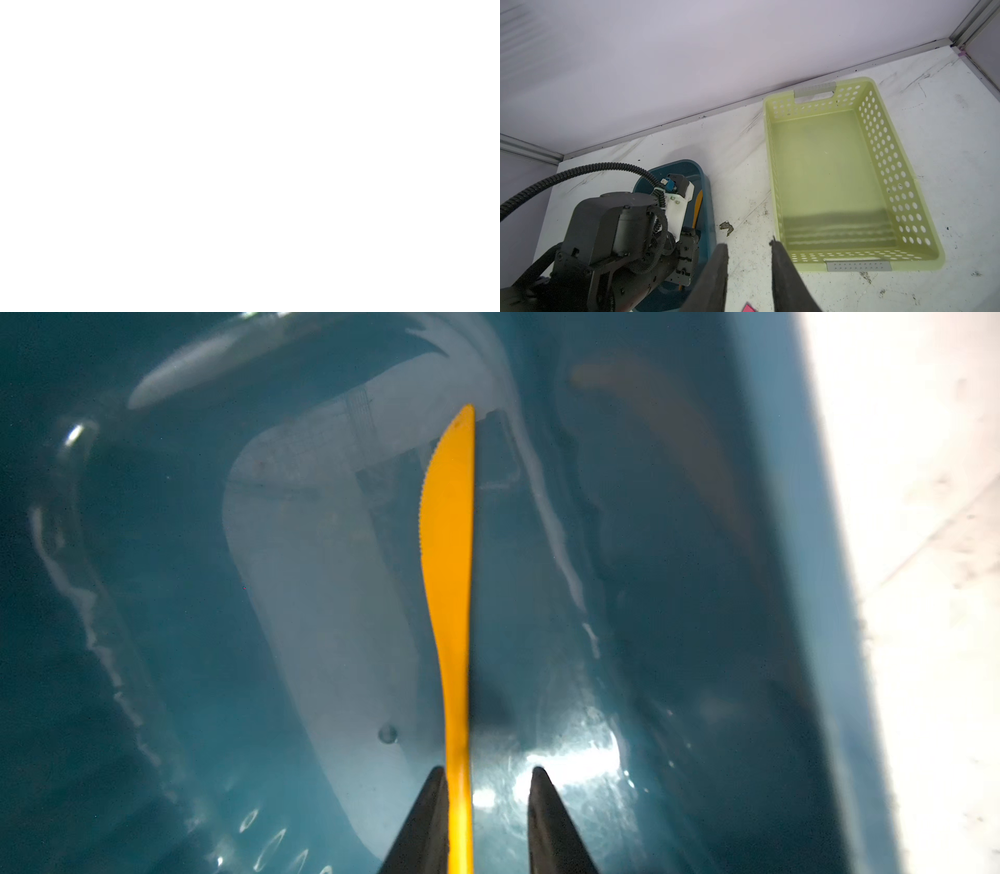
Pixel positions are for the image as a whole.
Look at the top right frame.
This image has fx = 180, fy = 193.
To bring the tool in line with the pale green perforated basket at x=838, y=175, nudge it right.
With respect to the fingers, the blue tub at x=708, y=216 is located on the left.
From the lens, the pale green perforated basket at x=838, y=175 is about 356 mm away.
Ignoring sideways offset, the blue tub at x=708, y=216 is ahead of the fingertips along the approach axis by 181 mm.
